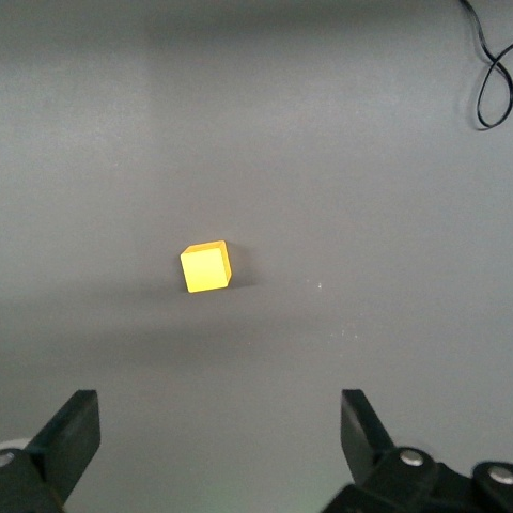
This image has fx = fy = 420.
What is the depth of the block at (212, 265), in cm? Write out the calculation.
Actual size: about 5.6 cm
Edge pixels: (184, 271), (229, 262)
Size in pixels = sqrt((229 - 184)^2 + (271 - 262)^2) = 46 px
Distance from the camera = focal length * actual size / size in pixels = 420 * 5.6 / 46 = 51.1 cm
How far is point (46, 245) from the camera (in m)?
0.568
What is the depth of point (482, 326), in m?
0.546
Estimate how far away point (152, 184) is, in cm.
53.7
